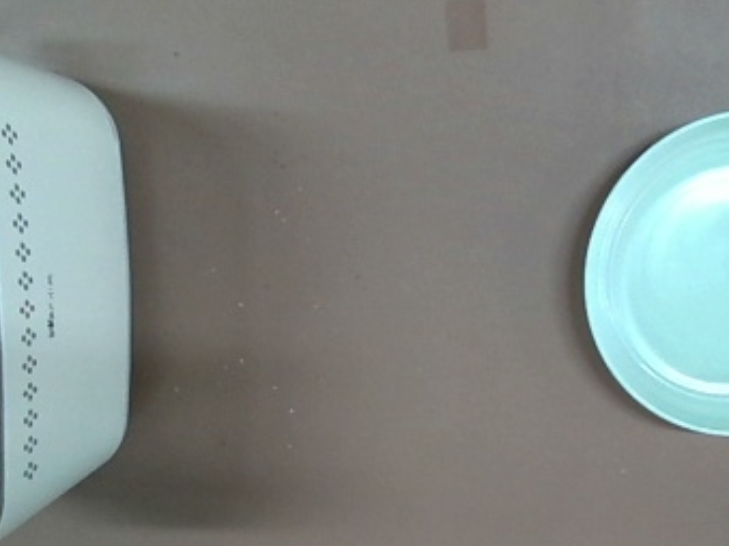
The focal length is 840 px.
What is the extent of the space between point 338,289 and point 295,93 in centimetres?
12.2

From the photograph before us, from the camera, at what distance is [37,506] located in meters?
0.431

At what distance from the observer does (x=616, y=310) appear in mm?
510

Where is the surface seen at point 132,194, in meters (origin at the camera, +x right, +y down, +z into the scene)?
(-0.144, -0.047, 0.546)

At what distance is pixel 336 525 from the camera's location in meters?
0.550

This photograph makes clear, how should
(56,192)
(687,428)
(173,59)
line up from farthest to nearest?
(173,59)
(687,428)
(56,192)

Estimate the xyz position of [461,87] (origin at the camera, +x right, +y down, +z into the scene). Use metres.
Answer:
(0.060, -0.112, 0.523)

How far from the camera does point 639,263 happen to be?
1.677 ft

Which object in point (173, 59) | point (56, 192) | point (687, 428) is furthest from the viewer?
point (173, 59)

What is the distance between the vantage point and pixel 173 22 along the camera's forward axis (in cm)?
53.6

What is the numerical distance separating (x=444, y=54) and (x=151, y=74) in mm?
179

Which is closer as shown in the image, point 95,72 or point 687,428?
point 687,428

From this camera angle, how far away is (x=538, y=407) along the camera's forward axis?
0.532 m

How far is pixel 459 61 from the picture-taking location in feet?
1.714

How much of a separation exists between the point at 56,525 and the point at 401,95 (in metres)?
0.364

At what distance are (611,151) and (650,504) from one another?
23.2cm

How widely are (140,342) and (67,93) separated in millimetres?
159

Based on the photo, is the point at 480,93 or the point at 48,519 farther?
the point at 48,519

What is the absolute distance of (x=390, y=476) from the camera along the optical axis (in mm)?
544

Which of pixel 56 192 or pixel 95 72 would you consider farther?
pixel 95 72

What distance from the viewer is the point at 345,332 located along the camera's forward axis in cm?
54.0

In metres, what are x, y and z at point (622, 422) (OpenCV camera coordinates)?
(0.169, 0.098, 0.528)

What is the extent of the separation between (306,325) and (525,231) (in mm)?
152
